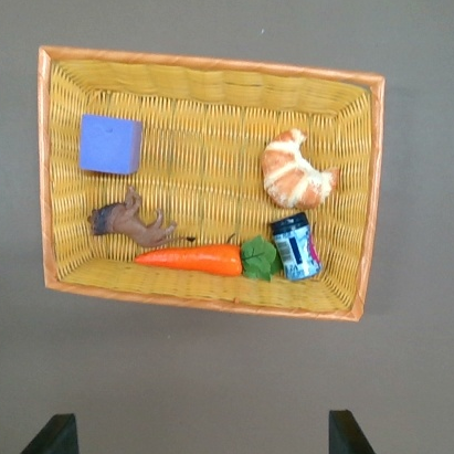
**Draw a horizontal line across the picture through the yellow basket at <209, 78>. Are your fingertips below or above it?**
below

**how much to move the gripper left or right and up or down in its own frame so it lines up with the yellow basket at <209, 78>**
1.4 cm left / 23.2 cm up

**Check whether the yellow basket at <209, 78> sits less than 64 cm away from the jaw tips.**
yes

